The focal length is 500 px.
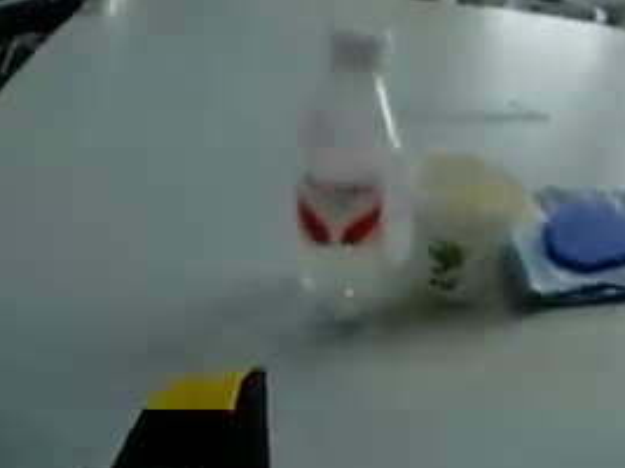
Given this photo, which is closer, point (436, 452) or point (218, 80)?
point (436, 452)

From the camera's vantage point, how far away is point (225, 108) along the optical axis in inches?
21.23

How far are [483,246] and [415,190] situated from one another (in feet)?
0.180

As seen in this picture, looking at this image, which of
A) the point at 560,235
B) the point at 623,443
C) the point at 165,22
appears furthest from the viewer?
the point at 165,22

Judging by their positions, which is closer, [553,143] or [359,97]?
[359,97]

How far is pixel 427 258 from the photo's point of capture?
31.4 cm

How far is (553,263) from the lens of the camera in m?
0.349

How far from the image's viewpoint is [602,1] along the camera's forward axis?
1.910 metres

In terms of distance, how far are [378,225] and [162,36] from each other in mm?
595

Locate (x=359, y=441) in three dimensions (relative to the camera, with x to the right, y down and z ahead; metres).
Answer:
(0.016, 0.110, 0.252)

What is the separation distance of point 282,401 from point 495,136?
0.395 metres

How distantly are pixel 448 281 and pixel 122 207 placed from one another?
269 millimetres

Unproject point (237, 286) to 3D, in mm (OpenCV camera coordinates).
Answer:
(-53, 36, 341)

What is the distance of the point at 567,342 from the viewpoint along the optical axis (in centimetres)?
29.6

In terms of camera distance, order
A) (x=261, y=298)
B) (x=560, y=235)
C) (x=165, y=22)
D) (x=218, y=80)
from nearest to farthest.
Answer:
(x=261, y=298), (x=560, y=235), (x=218, y=80), (x=165, y=22)

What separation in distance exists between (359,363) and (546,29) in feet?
3.254

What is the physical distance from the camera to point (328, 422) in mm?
263

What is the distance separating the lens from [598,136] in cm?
54.4

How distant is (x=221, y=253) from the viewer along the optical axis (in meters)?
0.365

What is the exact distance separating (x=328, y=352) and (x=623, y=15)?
2.398 m

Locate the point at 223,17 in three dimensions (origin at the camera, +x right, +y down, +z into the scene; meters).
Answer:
(-0.180, -0.353, 0.806)

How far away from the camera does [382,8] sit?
0.931 meters

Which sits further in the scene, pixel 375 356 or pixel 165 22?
pixel 165 22
